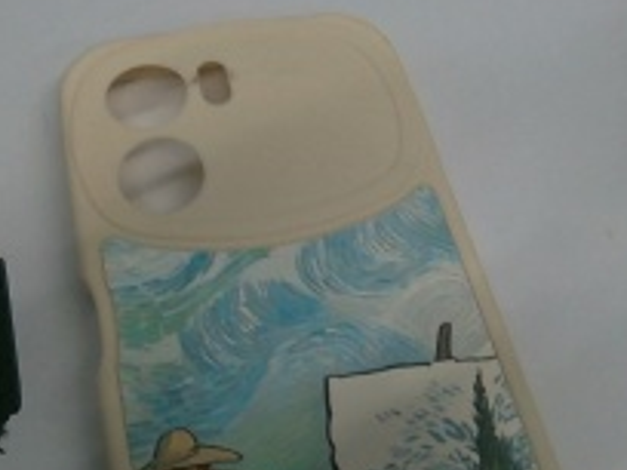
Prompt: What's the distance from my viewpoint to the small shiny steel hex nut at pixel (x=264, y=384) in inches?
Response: Not in the image

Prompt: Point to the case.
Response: (x=305, y=379)

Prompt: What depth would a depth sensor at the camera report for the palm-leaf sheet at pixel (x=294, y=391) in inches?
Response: No palm-leaf sheet in view

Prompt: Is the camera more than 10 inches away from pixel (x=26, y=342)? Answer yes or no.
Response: No

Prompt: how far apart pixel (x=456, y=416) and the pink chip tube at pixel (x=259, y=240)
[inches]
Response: Not in view

